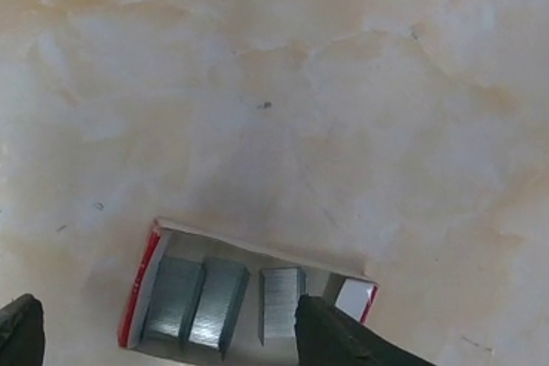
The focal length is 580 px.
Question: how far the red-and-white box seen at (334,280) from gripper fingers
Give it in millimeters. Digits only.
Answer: 58

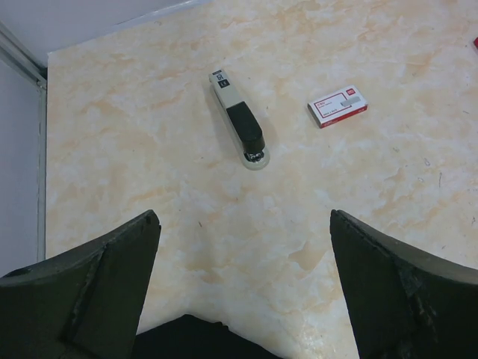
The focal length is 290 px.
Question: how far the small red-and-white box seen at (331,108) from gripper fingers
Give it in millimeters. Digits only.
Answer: 287

